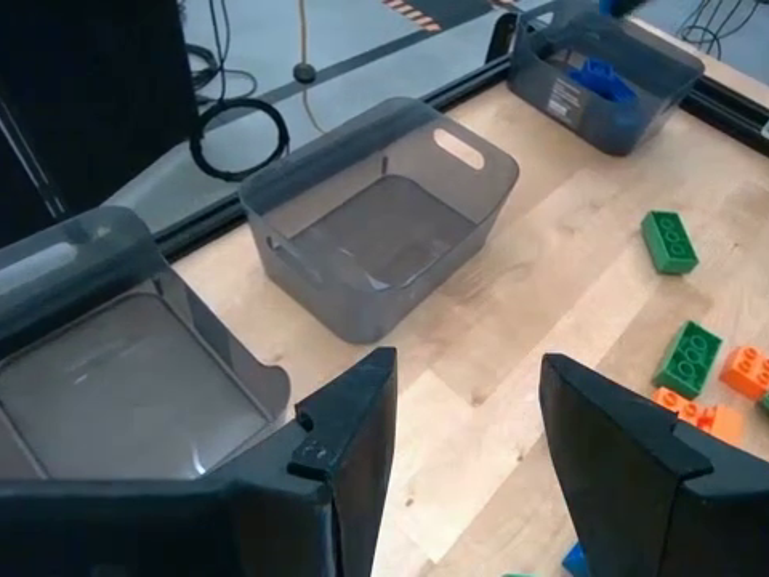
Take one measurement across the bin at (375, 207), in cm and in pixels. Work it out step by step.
Actual span ≈ 20.7 cm
Opposite edges: (282, 288), (462, 126)
Apparent span = √((462 − 282)² + (288 − 126)²) = 242 px
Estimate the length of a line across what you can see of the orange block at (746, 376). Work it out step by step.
Actual span ≈ 3.6 cm
Opposite edges: (737, 391), (760, 354)
Apparent span = √((760 − 737)² + (391 − 354)²) = 44 px
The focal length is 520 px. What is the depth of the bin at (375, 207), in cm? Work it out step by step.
Distance from the camera = focal length × actual span ÷ apparent span = 520 × 20.7 ÷ 242 = 44.5 cm
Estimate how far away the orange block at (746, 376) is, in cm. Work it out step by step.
Distance from the camera = focal length × actual span ÷ apparent span = 520 × 3.6 ÷ 44 = 42.5 cm
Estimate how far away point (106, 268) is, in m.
0.36
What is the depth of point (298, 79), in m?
1.51
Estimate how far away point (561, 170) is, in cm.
56.9
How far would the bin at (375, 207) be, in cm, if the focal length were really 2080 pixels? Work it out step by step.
Distance from the camera = focal length × actual span ÷ apparent span = 2080 × 20.7 ÷ 242 = 177.9 cm
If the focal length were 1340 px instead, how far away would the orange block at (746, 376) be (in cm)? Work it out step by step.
Distance from the camera = focal length × actual span ÷ apparent span = 1340 × 3.6 ÷ 44 = 109.6 cm
